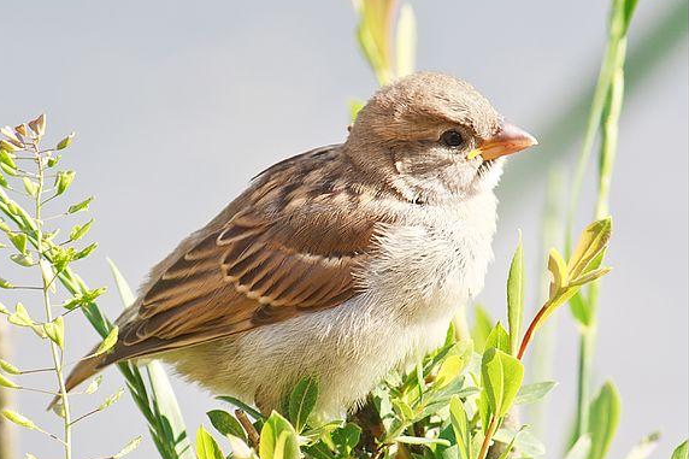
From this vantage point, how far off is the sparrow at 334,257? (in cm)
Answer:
Roughly 37.6 cm.
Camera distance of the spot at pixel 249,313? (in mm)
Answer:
About 375 mm from the camera.
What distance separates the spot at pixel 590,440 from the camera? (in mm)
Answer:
The camera is 294 mm from the spot at pixel 590,440.
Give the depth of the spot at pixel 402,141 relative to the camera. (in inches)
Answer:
Approximately 15.6 in.
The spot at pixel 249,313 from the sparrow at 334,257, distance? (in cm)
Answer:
I'd say 2.1 cm.
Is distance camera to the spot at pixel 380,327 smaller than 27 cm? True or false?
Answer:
false
